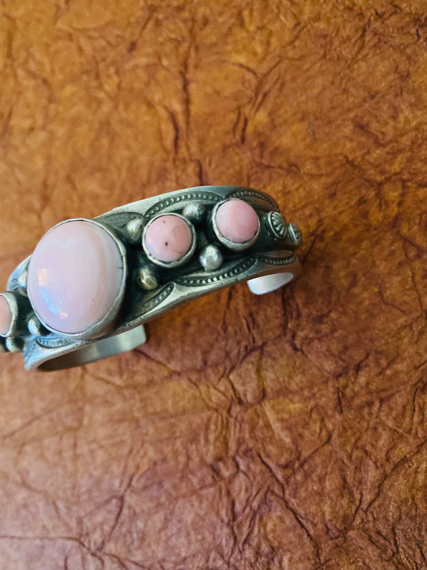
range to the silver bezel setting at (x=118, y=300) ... 10.5 centimetres
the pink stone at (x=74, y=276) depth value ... 10.3 centimetres
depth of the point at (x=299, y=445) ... 13.2 centimetres
